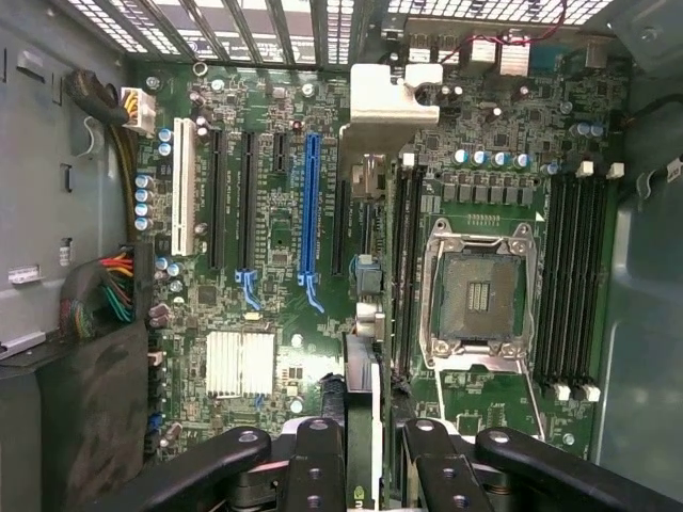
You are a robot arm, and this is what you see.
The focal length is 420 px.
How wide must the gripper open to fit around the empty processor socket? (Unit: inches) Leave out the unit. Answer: 2.0
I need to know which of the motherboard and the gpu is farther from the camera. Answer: motherboard
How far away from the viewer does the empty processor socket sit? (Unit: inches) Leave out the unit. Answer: 11.2
